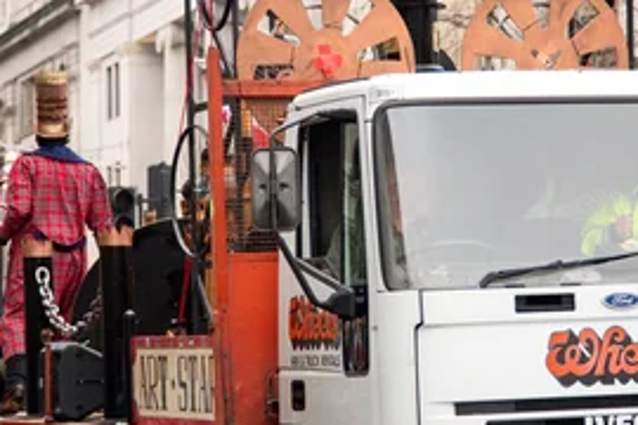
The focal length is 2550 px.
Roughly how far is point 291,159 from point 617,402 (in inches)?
70.0

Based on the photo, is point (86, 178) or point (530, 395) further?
point (86, 178)

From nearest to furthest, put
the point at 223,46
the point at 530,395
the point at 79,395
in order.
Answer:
the point at 530,395, the point at 223,46, the point at 79,395

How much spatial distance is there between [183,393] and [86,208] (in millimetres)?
3685

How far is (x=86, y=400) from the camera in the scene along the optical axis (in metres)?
15.3

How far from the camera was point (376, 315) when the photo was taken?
11041 mm

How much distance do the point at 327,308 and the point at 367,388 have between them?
0.43 metres

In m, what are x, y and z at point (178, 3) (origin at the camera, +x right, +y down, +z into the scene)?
(-3.79, -5.64, 69.07)

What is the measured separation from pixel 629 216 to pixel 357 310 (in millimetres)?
1274

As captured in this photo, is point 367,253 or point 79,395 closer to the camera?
point 367,253

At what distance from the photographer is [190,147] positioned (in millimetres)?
13438

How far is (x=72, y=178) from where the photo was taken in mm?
16560

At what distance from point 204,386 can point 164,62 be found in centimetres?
6169

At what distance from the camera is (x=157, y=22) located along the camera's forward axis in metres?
72.2

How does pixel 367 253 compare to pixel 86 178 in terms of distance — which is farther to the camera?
pixel 86 178

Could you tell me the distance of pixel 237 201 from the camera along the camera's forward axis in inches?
493

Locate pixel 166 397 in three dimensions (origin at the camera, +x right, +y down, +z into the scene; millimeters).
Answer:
(-805, 981, 13523)

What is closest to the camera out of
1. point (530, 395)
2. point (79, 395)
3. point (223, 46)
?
point (530, 395)

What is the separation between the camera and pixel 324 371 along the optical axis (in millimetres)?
11586

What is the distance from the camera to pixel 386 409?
1090cm

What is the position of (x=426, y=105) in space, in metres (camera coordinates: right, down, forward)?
(0.47, -0.47, 11.27)

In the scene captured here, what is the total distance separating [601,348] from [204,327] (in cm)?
301

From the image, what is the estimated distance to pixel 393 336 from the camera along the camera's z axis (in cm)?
1093
